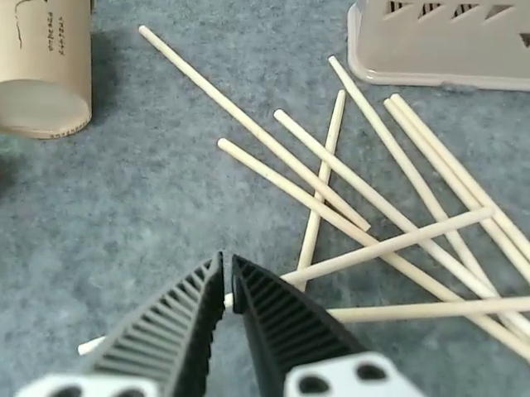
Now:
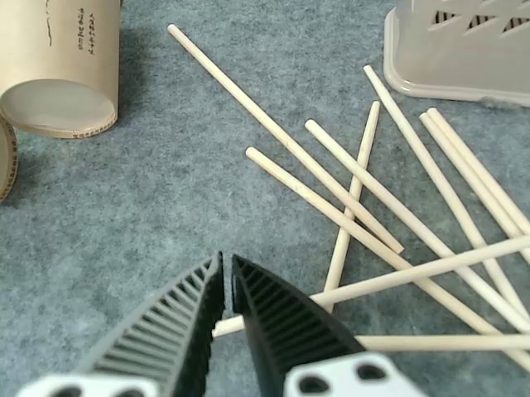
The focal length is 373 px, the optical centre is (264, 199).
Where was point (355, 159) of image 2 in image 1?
[323, 145]
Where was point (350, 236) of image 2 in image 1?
[320, 218]
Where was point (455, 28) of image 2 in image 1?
[407, 16]
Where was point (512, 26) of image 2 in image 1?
[462, 11]
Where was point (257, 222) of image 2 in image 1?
[231, 209]
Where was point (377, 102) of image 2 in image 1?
[342, 91]
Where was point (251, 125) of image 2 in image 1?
[223, 118]
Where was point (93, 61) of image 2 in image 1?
[64, 62]
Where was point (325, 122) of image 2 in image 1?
[293, 112]
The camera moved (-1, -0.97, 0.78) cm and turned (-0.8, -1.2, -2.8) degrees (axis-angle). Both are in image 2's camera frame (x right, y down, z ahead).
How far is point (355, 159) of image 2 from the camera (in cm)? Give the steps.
Same point in image 1: (323, 145)
Lens distortion: small
With the camera's turn undone = (323, 145) rotated by (0.8, 1.2, 2.8) degrees = (334, 143)
Parallax in x = 334 − 355 = -21 px
Pixels from centre = 334 − 264 = 70 px
Depth = (focal length × move right − pixels from centre × move ahead) ÷ parallax = (373 × (-1) − 70 × 0.78) ÷ (-21) = (-373 − 54.6) ÷ (-21) = -427.6 ÷ (-21) = 20.4 cm
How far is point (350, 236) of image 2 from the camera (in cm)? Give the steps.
Same point in image 1: (320, 218)
Lens distortion: small
With the camera's turn undone = (320, 218) rotated by (0.8, 1.2, 2.8) degrees = (327, 216)
Parallax in x = 327 − 350 = -23 px
Pixels from centre = 327 − 264 = 63 px
Depth = (focal length × move right − pixels from centre × move ahead) ÷ parallax = (373 × (-1) − 63 × 0.78) ÷ (-23) = (-373 − 49.14) ÷ (-23) = -422.14 ÷ (-23) = 18.4 cm
